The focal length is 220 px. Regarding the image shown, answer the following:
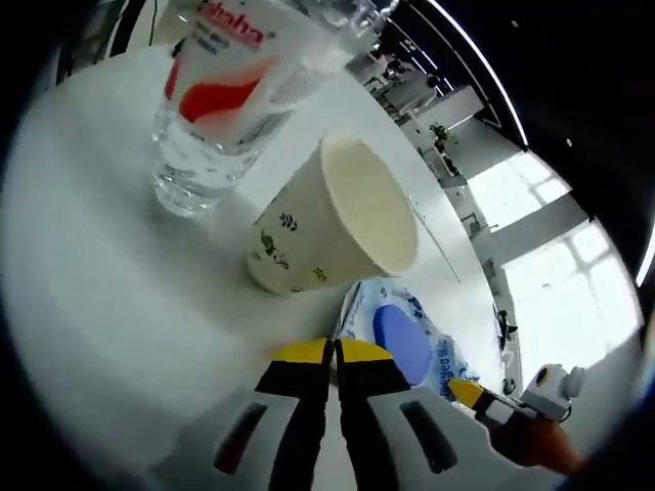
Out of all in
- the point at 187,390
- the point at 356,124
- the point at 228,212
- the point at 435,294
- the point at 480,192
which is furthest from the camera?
the point at 480,192

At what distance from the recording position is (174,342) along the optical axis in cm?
7.4

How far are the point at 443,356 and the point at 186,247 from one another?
295 mm

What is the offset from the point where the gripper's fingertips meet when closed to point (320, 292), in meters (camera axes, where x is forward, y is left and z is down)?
(0.030, 0.007, -0.015)

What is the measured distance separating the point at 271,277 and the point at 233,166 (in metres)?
0.058

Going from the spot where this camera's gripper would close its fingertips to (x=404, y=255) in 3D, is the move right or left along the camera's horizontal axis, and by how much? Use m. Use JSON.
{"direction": "right", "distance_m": 0.034}

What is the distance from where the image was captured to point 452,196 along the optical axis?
3067 mm

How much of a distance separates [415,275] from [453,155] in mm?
6082

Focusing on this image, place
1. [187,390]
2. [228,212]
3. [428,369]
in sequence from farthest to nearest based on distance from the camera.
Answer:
1. [428,369]
2. [228,212]
3. [187,390]

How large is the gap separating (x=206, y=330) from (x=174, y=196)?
2.72 inches

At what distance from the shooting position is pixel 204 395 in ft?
0.234

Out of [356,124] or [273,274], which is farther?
[356,124]

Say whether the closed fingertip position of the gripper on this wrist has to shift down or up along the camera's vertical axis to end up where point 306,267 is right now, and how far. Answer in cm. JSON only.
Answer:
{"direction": "up", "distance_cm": 4.1}

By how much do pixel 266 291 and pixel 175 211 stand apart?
0.072m

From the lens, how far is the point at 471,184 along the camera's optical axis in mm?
3827

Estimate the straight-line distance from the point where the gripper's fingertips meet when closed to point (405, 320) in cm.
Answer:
10.9

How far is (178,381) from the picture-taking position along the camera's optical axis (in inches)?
2.60

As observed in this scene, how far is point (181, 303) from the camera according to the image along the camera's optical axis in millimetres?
85

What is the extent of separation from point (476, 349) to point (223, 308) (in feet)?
2.033

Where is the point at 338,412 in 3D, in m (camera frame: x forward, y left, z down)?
(0.117, -0.003, 0.119)

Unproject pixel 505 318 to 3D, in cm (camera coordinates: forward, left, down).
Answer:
(127.1, -140.2, 61.3)

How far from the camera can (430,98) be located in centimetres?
197.5

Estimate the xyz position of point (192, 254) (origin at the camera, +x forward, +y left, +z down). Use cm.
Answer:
(9.9, 7.6, 0.6)

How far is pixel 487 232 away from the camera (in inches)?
52.05

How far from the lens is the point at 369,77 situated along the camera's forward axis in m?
1.772

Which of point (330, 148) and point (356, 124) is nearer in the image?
point (330, 148)

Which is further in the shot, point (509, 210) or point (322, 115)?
point (509, 210)
